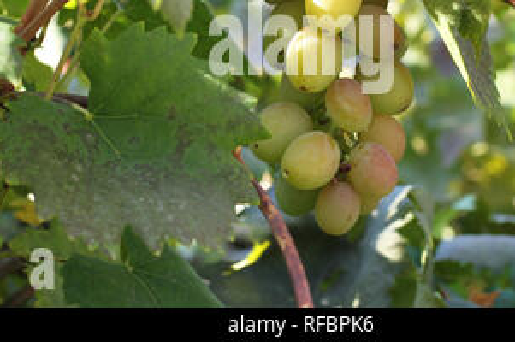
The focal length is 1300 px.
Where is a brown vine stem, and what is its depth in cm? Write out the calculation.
Position in the image: (283, 241)
Opposite edges: (240, 147), (312, 306)
Size in pixels = sqrt((312 - 240)^2 + (306 - 147)^2) = 175 px
Physical size: about 6.6 cm
Depth = focal length * physical size / size in pixels = 1300 * 6.6 / 175 = 49.0 cm
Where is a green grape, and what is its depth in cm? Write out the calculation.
Position in the image: (313, 58)
Opposite edges: (305, 91), (320, 29)
Size in pixels = sqrt((320 - 305)^2 + (91 - 29)^2) = 64 px
Physical size: about 2.5 cm
Depth = focal length * physical size / size in pixels = 1300 * 2.5 / 64 = 50.8 cm
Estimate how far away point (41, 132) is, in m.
0.471
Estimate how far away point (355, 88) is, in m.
0.530
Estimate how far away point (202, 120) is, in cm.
48.3
